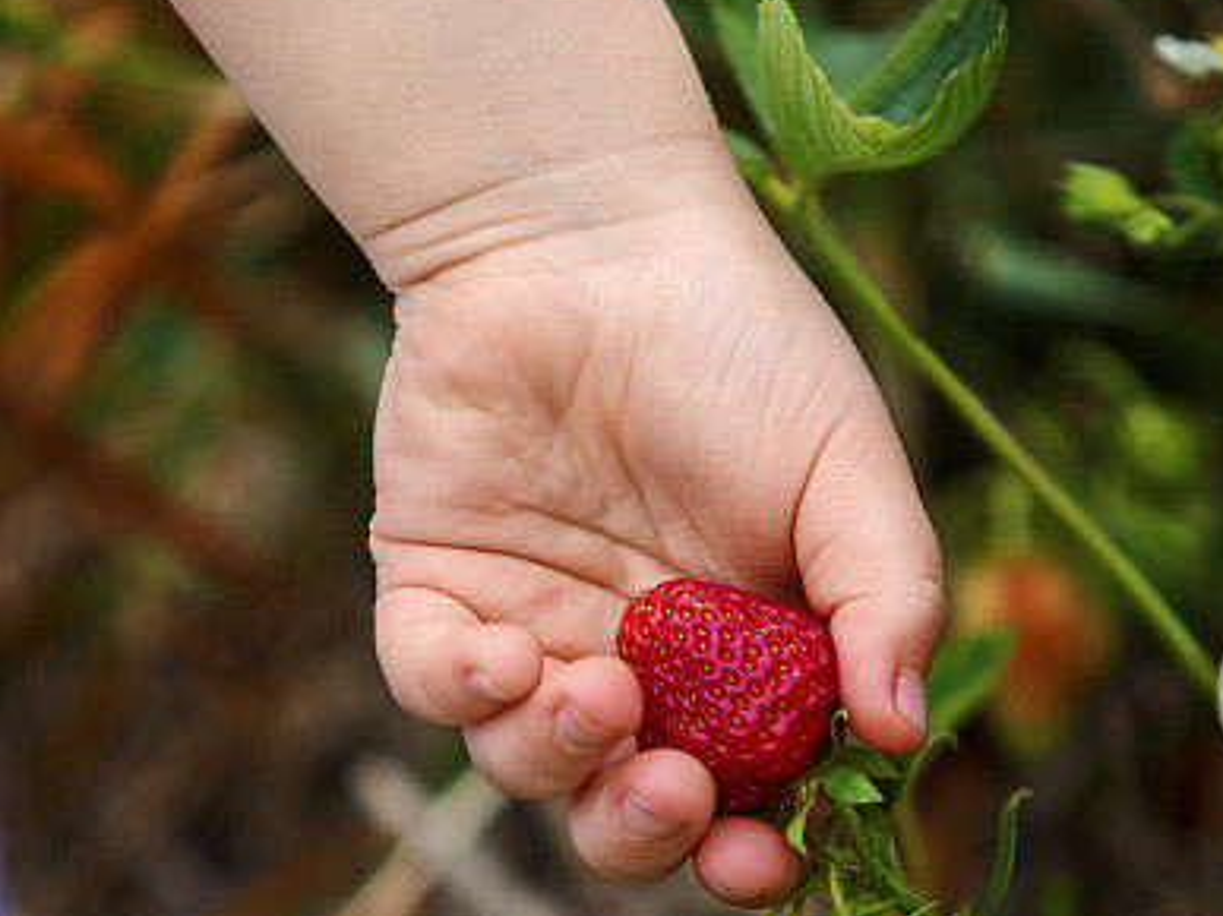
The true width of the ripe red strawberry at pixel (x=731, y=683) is 27 millimetres.
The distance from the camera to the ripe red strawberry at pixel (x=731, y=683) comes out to 338 millimetres.
